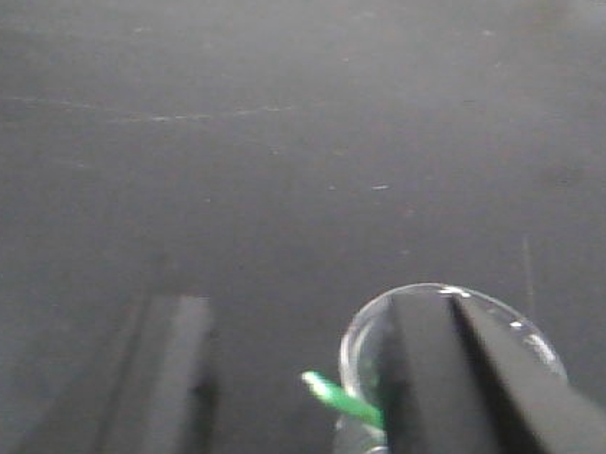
Give me the range from the camera to pixel [277, 201]. Use cm. Just the number. 28.7
What's the depth of pixel [517, 177] in this frame? Use cm. Just the number. 30.9
Does the camera see pixel [595, 38] at a greater distance than pixel [557, 318]? Yep.
What depth would a depth sensor at the camera report for pixel [389, 244]? Use cm. Just the number. 27.3
Tell which is farther away: pixel [130, 450] or pixel [157, 270]. pixel [157, 270]
What is the distance between pixel [157, 270] and pixel [595, 38], measured point to point? Use cm. Just the number. 29.9
